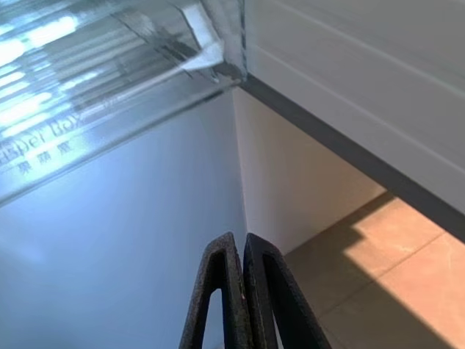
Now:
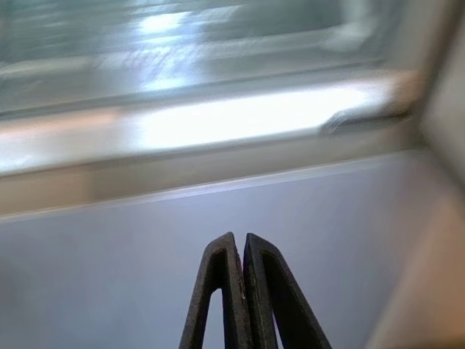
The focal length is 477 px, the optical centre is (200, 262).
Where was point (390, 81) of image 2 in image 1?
[155, 14]
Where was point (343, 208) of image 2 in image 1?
[162, 122]
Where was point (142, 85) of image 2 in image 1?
out of view
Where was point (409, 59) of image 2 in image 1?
out of view
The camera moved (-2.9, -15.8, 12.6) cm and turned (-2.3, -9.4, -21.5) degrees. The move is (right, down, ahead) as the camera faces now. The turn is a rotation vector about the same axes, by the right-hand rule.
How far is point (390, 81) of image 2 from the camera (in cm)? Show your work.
Match in image 1: (155, 14)
Lens distortion: small
Without the rotation = (155, 14) rotated by (2.3, 9.4, 21.5) degrees = (333, 1)
Parallax in y = 1 - 81 = -80 px
Pixels from centre = 1 - 262 = -261 px
Depth = (focal length · move down - pixels from centre · move ahead) / parallax = (477 · (-15.8) - (-261) · 12.6) / (-80) = (-7536.6 - (-3288.6)) / (-80) = -4248 / (-80) = 53.1 cm
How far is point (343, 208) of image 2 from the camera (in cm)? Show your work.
Match in image 1: (162, 122)
Lens distortion: small
Without the rotation = (162, 122) rotated by (2.3, 9.4, 21.5) degrees = (298, 110)
Parallax in y = 110 - 208 = -98 px
Pixels from centre = 110 - 262 = -152 px
Depth = (focal length · move down - pixels from centre · move ahead) / parallax = (477 · (-15.8) - (-152) · 12.6) / (-98) = (-7536.6 - (-1915.2)) / (-98) = -5621.4 / (-98) = 57.4 cm
